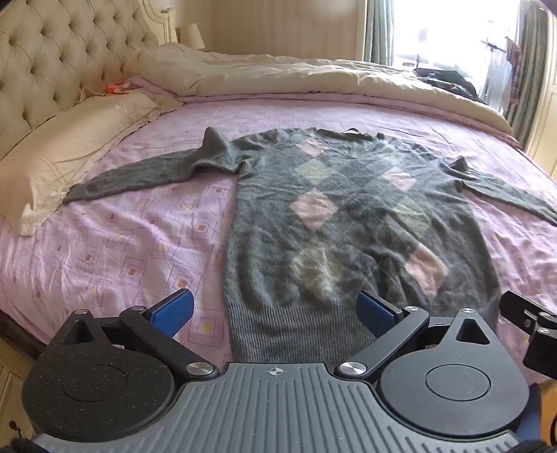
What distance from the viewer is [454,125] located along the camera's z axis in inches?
28.15

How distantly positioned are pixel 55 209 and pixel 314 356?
20.65 inches

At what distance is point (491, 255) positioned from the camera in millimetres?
273

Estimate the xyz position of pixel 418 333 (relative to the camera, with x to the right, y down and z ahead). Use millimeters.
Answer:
(52, 37, 79)

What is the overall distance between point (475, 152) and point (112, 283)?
856 millimetres

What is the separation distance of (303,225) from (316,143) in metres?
0.251

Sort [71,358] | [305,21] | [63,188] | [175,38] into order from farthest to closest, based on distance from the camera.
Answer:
1. [305,21]
2. [175,38]
3. [63,188]
4. [71,358]

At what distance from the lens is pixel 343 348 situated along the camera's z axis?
0.214 m

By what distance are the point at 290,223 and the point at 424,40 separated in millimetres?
2456

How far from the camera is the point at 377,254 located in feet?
0.933

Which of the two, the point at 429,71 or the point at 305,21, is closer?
the point at 429,71

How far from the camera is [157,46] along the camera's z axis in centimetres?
80.0

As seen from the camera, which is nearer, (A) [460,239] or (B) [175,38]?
(A) [460,239]

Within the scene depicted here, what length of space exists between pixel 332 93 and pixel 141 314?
0.926 meters

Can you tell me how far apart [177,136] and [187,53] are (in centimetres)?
73.7

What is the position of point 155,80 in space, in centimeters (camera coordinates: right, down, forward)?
(-46.3, -58.6, 79.1)

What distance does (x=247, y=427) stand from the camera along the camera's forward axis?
42 millimetres

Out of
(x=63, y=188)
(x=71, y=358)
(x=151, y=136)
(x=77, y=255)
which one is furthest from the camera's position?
(x=151, y=136)

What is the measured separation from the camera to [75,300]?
0.241 m

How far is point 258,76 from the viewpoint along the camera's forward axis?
79.5cm

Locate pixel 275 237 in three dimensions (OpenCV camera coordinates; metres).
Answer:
(0.000, 0.006, 0.310)

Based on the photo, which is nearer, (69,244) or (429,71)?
(69,244)

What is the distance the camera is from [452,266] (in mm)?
268
